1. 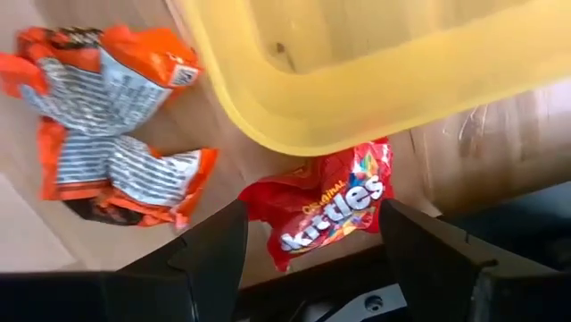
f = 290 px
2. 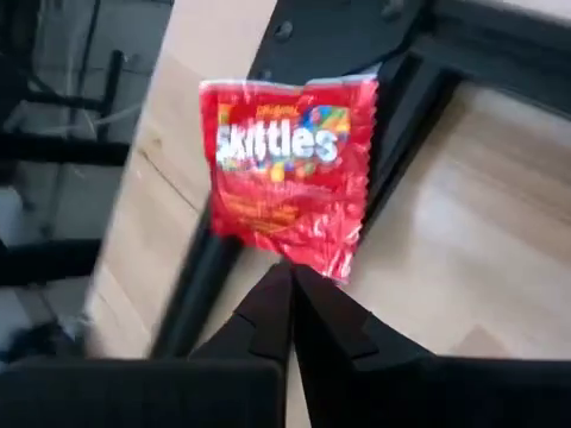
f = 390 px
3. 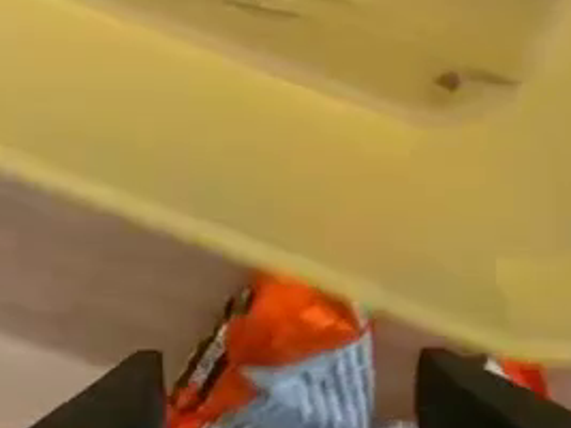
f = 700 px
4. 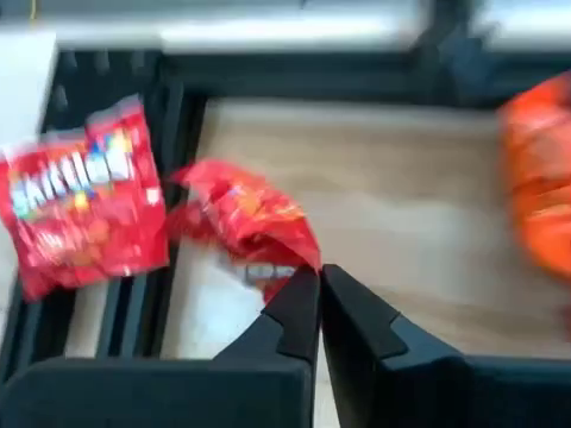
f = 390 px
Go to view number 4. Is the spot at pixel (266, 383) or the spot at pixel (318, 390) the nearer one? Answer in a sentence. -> Looking at the spot at pixel (266, 383) and the spot at pixel (318, 390), the camera sits closer to the spot at pixel (266, 383).
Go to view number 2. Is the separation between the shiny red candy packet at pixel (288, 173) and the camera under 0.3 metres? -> yes
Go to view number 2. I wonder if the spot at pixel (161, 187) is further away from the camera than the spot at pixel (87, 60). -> no
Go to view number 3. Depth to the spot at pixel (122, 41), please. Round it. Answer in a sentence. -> The depth of the spot at pixel (122, 41) is 0.13 metres.
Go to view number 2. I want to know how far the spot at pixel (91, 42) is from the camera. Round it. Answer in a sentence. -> The estimated depth of the spot at pixel (91, 42) from the camera is 2.06 metres.
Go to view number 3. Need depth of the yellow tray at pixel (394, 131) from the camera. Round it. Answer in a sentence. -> The range from the camera to the yellow tray at pixel (394, 131) is 0.13 metres.
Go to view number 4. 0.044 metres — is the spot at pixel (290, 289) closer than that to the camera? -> no
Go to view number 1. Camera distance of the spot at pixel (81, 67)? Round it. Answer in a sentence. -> The estimated depth of the spot at pixel (81, 67) from the camera is 0.10 metres.
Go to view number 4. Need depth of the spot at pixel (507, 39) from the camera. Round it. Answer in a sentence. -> The photo places the spot at pixel (507, 39) at a depth of 0.15 metres.
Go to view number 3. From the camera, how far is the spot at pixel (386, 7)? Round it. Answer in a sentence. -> The distance between the lens and the spot at pixel (386, 7) is 0.12 metres.
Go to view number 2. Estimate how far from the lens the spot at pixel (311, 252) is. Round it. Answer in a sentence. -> The depth of the spot at pixel (311, 252) is 0.15 metres.
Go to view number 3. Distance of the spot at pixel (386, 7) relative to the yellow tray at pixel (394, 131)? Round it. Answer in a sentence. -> The actual distance between the yellow tray at pixel (394, 131) and the spot at pixel (386, 7) is close to 0.02 metres.
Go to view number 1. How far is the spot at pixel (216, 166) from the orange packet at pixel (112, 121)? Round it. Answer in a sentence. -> In the real scene, the spot at pixel (216, 166) and the orange packet at pixel (112, 121) are separated by 0.05 metres, point to point.
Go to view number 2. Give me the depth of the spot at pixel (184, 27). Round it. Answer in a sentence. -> In camera coordinates, the spot at pixel (184, 27) has a depth of 0.23 metres.
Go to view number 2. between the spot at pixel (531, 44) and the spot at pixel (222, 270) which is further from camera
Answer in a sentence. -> When the spot at pixel (531, 44) and the spot at pixel (222, 270) are compared by camera distance, the farther is the spot at pixel (222, 270).
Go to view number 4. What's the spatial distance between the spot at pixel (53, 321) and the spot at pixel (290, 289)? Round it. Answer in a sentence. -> The 3D distance between the spot at pixel (53, 321) and the spot at pixel (290, 289) comes to 0.15 metres.
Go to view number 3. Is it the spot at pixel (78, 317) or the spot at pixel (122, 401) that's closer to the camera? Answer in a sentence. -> Checking the spot at pixel (78, 317) against the spot at pixel (122, 401), the one with less depth is the spot at pixel (122, 401).
